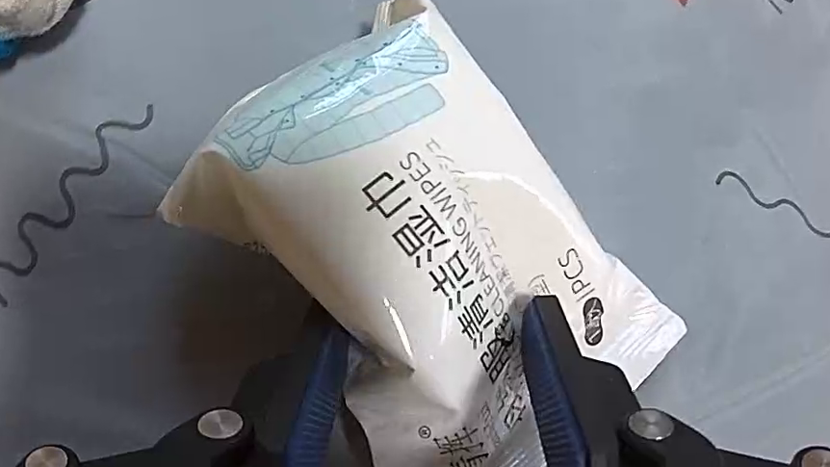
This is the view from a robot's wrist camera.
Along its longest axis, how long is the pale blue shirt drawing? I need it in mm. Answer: Approximately 50 mm.
